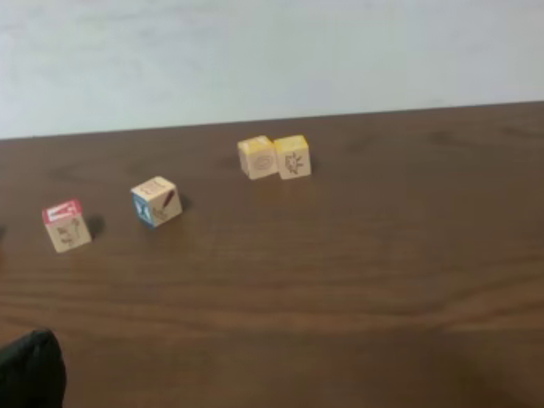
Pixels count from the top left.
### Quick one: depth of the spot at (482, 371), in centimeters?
27.9 centimeters

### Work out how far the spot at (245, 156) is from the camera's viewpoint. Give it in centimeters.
48.6 centimeters

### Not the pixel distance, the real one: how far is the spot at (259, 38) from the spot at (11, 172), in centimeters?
31.8 centimeters

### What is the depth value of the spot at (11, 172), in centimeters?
58.6 centimeters

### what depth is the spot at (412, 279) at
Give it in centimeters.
34.8 centimeters

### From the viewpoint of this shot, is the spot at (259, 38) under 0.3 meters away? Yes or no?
no

